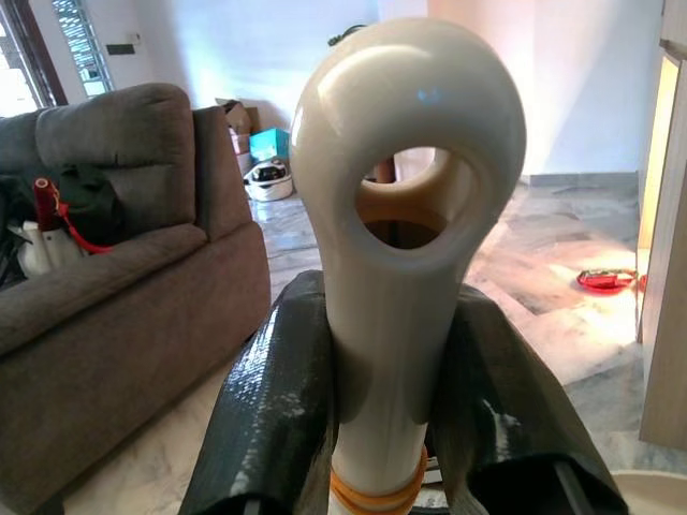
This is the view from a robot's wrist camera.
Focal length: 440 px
Compare the depth of the spot at 167,500 and the spot at 419,294. Which is farther? -> The spot at 167,500
What depth does the camera see the spot at 609,405 at? -> 104.8 centimetres
In this image, is the spot at 67,241 over 250 centimetres away from the camera? Write 1 for yes and 0 for no. -> 0
If I drew a straight line from the spot at 639,341 to the spot at 609,405, how long would it be? -> 30.0 centimetres
